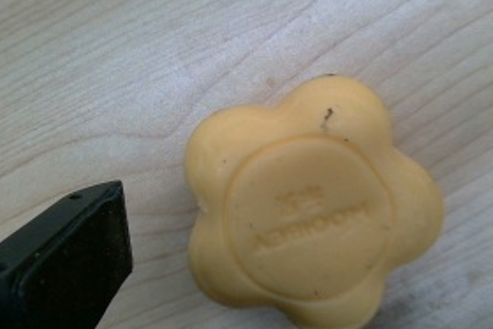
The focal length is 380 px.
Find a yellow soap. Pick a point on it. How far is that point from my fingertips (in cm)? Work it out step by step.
Where the fingertips would meet: at (310, 213), depth ≈ 11.4 cm
Yellow soap: at (321, 204), depth ≈ 8.7 cm
Ahead = object depth − fingertip depth = 8.7 − 11.4 = -2.7 cm
Right of the fingertips ≈ 0.0 cm
Down from the fingertips ≈ -0.4 cm
Total distance = √(ahead² + right² + down²) = √((-2.7)² + 0.0² + (-0.4)²) = 2.7 cm
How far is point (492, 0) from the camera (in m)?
0.109
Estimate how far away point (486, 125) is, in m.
0.115
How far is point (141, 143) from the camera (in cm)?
12.2
